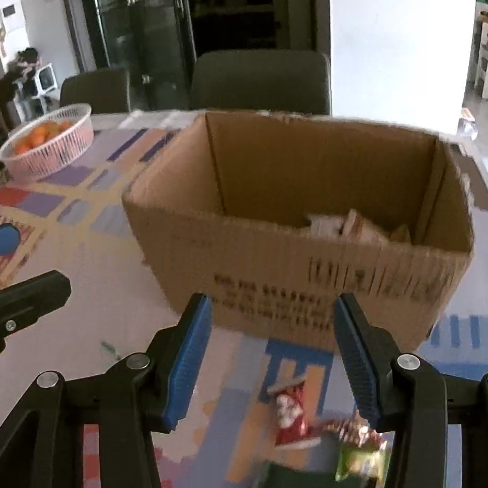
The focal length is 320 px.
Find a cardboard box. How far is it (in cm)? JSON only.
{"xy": [283, 163], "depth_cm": 31.6}
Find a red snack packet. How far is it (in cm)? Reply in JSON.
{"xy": [294, 433], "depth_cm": 19.5}
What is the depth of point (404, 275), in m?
0.165
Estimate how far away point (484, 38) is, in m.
2.524
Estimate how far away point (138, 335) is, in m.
0.286
